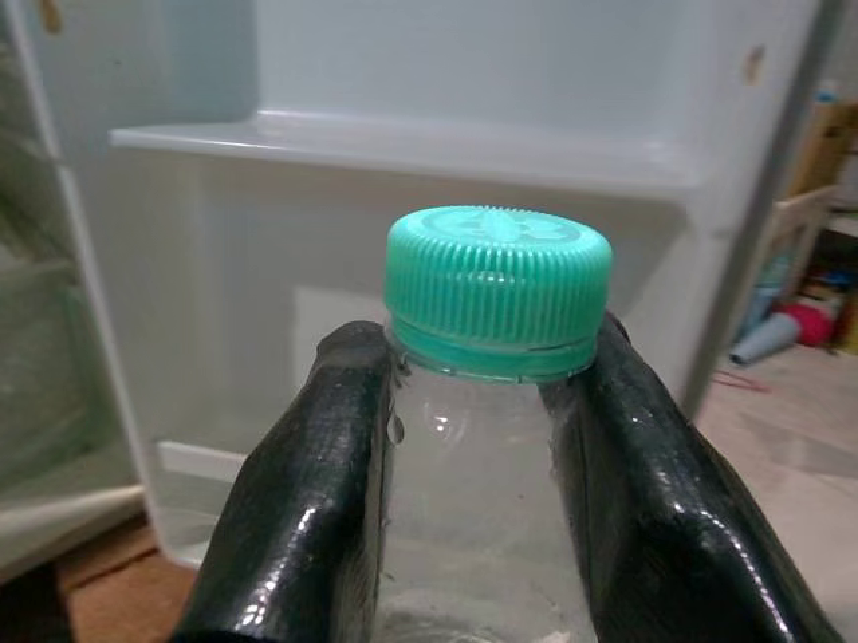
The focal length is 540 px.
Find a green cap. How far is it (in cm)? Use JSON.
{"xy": [496, 291], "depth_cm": 6.5}
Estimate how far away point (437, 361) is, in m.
0.071
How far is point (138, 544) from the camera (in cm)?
52.9
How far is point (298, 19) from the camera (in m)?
0.292
